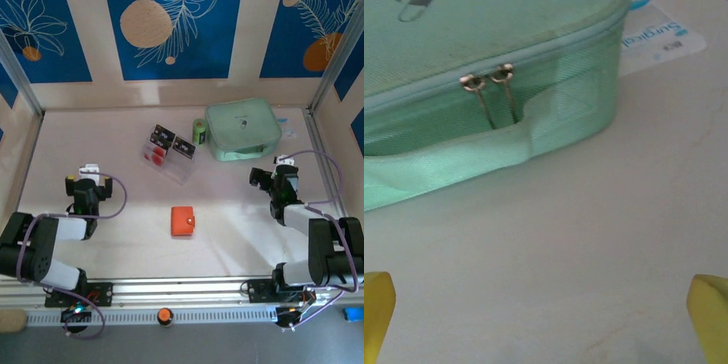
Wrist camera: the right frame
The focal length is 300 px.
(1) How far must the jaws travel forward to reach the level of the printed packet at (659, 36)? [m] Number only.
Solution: 0.248
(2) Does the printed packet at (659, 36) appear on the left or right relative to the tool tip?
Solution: right
